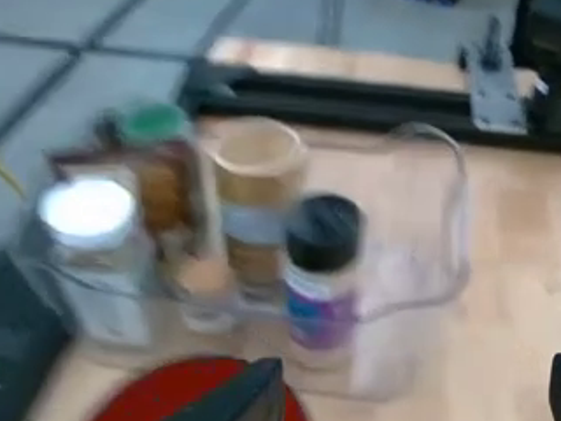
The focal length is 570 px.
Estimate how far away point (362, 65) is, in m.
0.671
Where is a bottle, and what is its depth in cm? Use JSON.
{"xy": [326, 218], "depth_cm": 31.0}
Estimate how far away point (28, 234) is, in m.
0.321
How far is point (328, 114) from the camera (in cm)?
57.5
